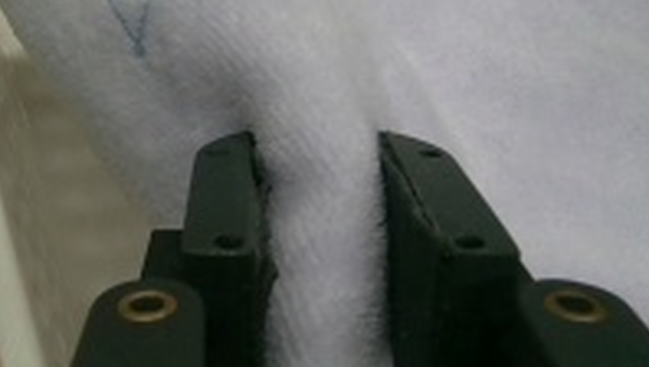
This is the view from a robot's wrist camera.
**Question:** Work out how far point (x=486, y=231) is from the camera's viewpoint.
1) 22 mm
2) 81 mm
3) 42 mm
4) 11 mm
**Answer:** 2

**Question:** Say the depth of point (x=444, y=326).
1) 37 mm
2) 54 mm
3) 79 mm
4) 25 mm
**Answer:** 3

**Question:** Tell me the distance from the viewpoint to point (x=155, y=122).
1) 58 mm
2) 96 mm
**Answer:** 2

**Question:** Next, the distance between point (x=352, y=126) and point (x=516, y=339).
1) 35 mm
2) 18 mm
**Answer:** 1

